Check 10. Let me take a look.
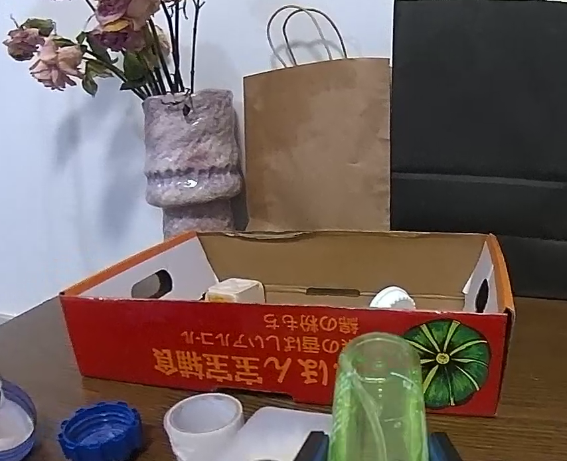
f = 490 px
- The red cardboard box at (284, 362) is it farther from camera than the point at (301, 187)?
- no
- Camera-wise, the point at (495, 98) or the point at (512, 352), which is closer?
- The nearer one is the point at (512, 352).
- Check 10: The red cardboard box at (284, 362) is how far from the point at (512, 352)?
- roughly 19 centimetres
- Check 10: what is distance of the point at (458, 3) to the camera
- Depth: 48 centimetres.
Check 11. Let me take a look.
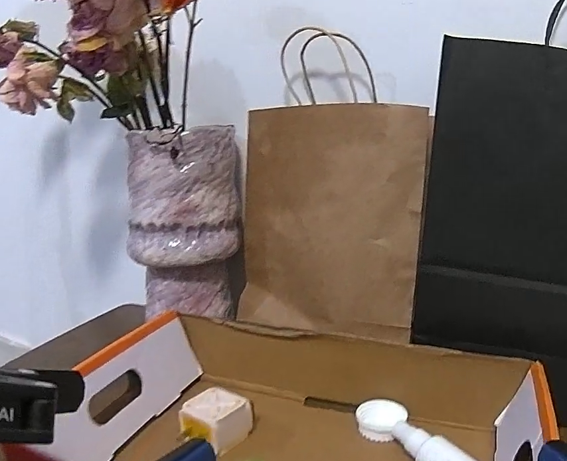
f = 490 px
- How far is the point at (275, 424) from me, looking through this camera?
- Close to 40 centimetres.
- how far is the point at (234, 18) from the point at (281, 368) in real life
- 44 centimetres
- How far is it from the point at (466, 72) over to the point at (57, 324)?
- My estimate is 82 centimetres.
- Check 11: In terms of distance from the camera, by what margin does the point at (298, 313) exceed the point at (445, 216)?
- Approximately 13 centimetres.
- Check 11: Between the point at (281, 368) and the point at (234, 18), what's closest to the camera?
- the point at (281, 368)
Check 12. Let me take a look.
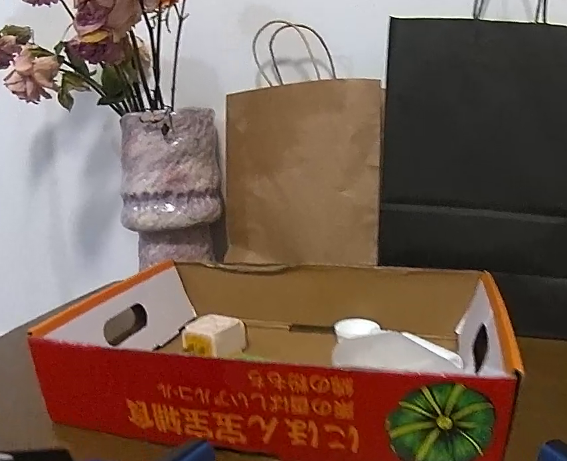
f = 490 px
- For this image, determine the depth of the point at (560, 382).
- The depth is 36 centimetres.
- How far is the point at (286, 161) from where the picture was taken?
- I'd estimate 61 centimetres.
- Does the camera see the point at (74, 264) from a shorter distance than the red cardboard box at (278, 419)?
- no
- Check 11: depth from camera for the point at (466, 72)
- Estimated at 39 centimetres.
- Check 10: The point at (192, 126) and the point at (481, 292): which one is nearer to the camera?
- The point at (481, 292) sits closer.
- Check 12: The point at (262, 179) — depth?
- The point at (262, 179) sits about 62 centimetres away.
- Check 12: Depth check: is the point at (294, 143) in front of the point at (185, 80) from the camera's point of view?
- yes
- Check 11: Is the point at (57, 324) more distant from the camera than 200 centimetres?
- no
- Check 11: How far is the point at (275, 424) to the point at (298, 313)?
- Best guess: 16 centimetres.
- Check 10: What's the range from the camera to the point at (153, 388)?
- 36 centimetres.
